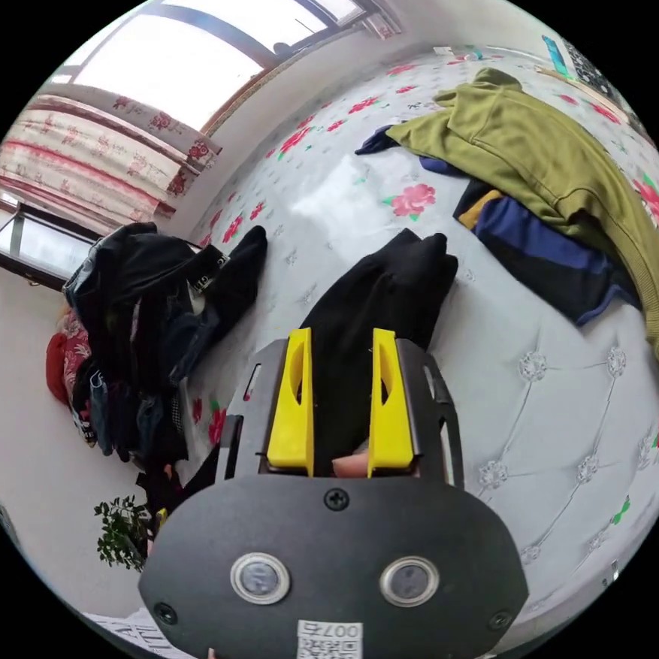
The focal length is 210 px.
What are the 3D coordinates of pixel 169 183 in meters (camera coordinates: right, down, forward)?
(-0.955, -0.878, 0.859)

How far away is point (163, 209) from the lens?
96.2 centimetres

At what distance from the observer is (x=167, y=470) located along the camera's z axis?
1.821 feet

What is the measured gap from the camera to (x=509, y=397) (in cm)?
16.1

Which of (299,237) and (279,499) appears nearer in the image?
(279,499)

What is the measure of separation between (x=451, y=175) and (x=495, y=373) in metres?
0.32

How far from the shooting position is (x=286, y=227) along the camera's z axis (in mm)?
497

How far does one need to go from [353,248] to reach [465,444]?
32.5 cm

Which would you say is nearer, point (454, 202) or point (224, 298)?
point (454, 202)

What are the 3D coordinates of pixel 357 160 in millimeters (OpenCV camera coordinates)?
(68, -414, 417)

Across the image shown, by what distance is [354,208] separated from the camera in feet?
1.22

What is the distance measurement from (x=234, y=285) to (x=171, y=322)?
0.544 feet

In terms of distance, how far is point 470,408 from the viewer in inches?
7.19

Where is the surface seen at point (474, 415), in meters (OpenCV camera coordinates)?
(0.152, 0.089, 0.178)

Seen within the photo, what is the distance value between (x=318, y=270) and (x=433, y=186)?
10.04 inches

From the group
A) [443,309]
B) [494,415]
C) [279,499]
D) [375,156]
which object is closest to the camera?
[279,499]

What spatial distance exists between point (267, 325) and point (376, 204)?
0.32 m

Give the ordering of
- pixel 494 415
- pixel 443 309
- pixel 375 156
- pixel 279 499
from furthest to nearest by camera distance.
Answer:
pixel 375 156, pixel 443 309, pixel 494 415, pixel 279 499

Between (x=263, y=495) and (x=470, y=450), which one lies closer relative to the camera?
(x=263, y=495)

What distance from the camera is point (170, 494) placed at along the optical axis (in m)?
0.47

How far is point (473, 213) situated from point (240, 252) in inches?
18.56

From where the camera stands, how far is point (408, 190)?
12.13 inches

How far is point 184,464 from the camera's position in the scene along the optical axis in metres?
0.55
